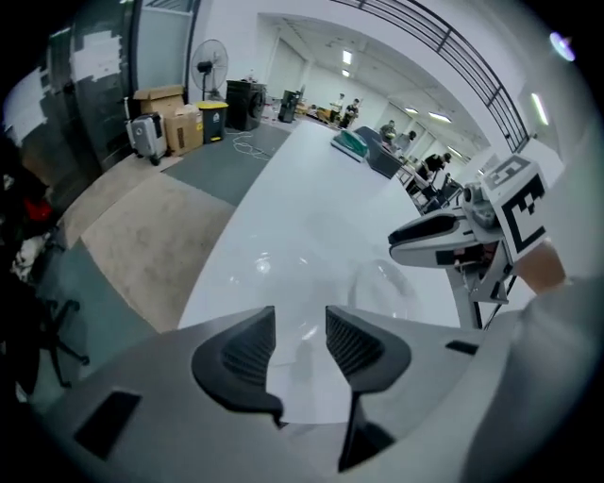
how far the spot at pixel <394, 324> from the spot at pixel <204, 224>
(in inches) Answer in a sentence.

A straight line from the spot at pixel <394, 324> to the spot at pixel <204, 224> would be 45.2 inches long.

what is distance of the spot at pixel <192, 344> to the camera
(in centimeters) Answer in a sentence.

From the viewpoint of this photo, the spot at pixel <192, 344> is 4.7 centimeters away.

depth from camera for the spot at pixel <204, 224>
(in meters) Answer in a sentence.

From the viewpoint of this photo, the spot at pixel <204, 224> is 0.919 meters away.

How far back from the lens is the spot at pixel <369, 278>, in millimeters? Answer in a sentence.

From where the picture was taken, the spot at pixel <369, 278> is about 219 millimeters away.

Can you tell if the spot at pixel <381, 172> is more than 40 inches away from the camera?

No

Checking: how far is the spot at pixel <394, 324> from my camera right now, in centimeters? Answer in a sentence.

Along the camera's viewing axis, the spot at pixel <394, 324> is 6.5 centimeters out.

